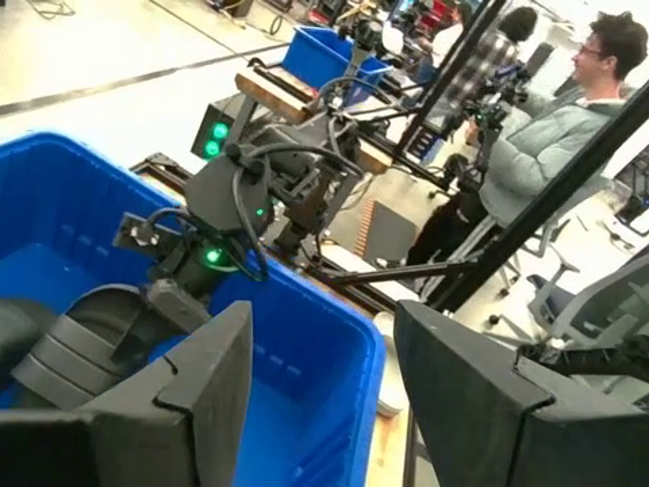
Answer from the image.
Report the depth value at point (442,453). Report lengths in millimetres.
83 millimetres
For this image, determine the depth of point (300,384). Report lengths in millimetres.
674 millimetres
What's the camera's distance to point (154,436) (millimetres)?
45 millimetres
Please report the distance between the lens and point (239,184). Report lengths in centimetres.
38 centimetres
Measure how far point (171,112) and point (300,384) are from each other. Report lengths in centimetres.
286 centimetres
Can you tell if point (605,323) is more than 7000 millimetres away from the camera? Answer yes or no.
No
